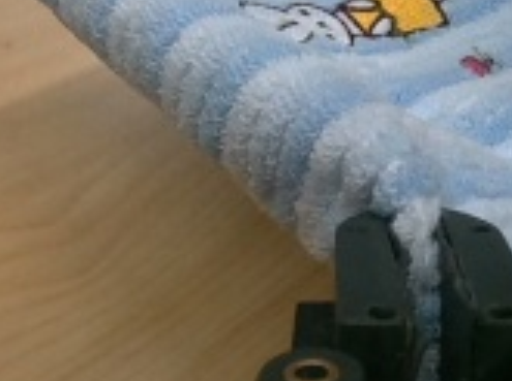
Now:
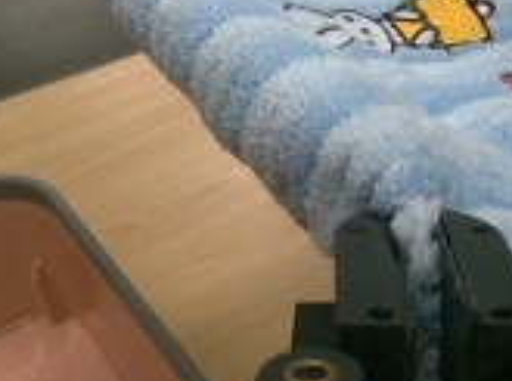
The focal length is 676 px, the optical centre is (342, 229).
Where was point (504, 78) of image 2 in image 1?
moved
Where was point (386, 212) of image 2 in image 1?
moved
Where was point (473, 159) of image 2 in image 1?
moved
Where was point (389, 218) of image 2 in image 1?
moved
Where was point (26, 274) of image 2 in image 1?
out of view
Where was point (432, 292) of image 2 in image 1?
moved
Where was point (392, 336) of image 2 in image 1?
on the gripper
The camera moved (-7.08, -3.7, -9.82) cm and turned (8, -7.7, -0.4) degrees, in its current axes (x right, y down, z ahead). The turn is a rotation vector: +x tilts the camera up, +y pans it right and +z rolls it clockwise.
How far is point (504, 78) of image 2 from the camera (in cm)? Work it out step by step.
In image 1: it moved, so can't triangulate
Depth ~ 18.1 cm
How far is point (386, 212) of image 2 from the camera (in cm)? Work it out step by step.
In image 1: it moved, so can't triangulate
Depth ~ 11.8 cm
